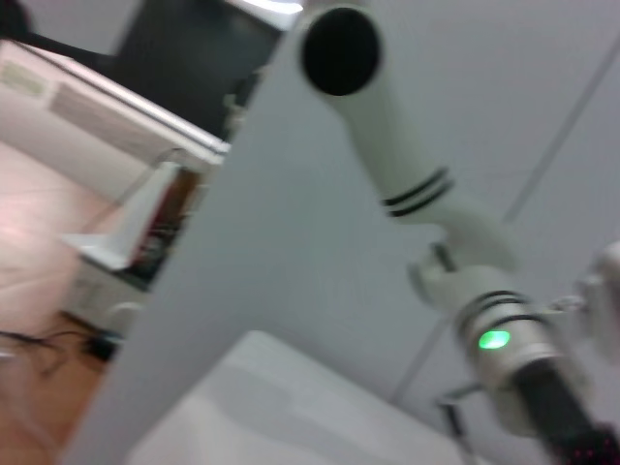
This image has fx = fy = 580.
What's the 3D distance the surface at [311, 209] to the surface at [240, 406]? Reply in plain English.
The 3D distance between the surface at [311, 209] and the surface at [240, 406] comes to 30.4cm.
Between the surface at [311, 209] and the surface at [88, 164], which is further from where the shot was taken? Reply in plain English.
From the camera's viewpoint, the farther of the surface at [88, 164] and the surface at [311, 209] is the surface at [88, 164].
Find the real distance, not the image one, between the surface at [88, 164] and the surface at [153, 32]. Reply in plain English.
The distance of the surface at [88, 164] from the surface at [153, 32] is about 96.7cm.
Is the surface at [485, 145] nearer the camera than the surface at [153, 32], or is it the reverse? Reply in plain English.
Weighing the surface at [485, 145] against the surface at [153, 32] for camera distance, the nearer is the surface at [485, 145].
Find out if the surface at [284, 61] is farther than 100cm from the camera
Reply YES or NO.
NO
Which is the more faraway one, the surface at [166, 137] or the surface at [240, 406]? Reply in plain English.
In terms of distance to the camera, between the surface at [166, 137] and the surface at [240, 406] the larger belongs to the surface at [166, 137].
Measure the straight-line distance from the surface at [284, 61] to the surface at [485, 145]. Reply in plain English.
In the real scene, the surface at [284, 61] and the surface at [485, 145] are separated by 28.3cm, point to point.
